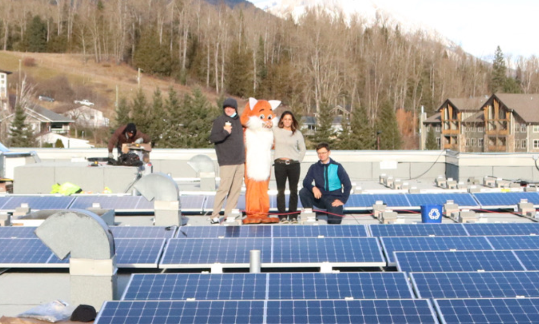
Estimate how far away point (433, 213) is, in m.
11.49
